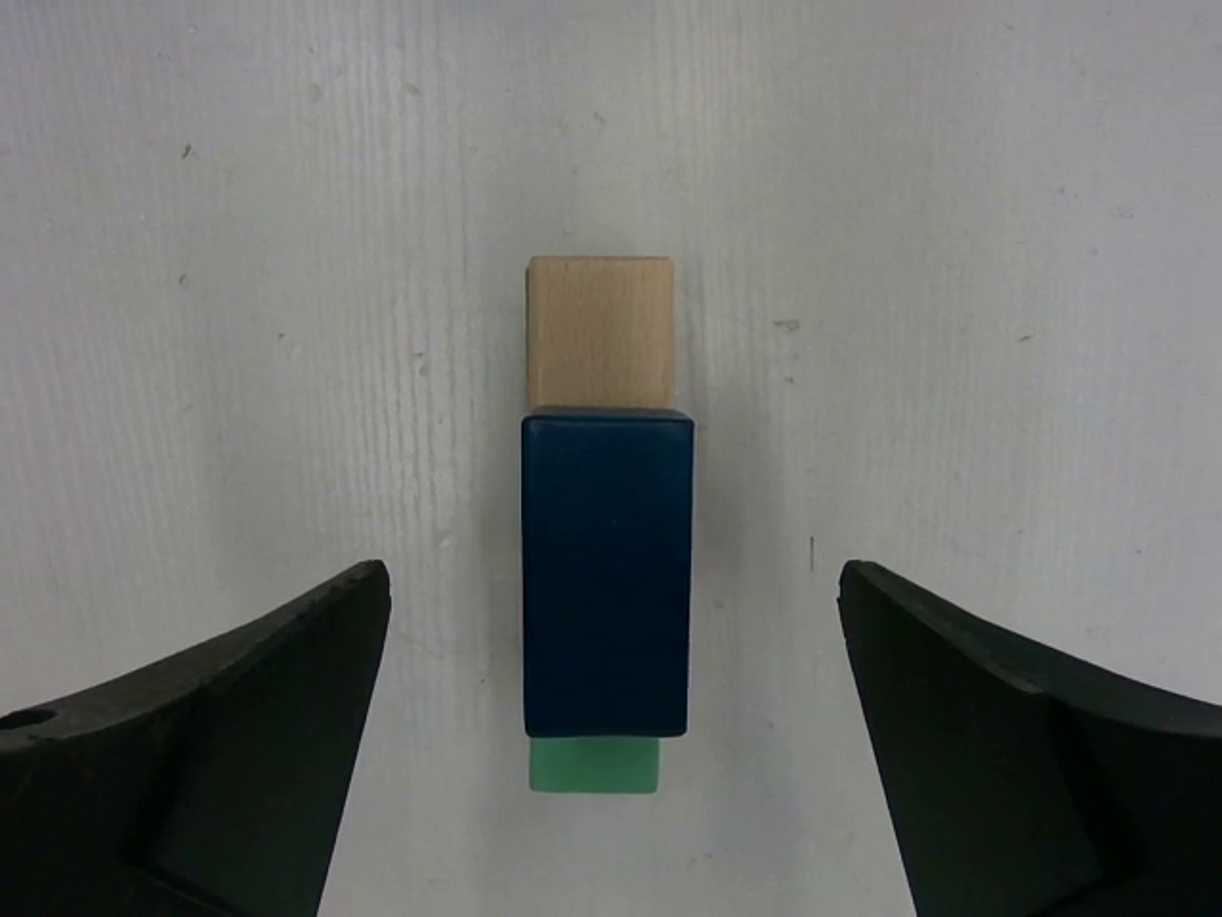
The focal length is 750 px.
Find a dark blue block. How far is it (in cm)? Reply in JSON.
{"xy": [604, 472], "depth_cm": 12.9}
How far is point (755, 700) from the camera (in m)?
0.21
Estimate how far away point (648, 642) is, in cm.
13.4
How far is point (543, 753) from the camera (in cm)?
16.5
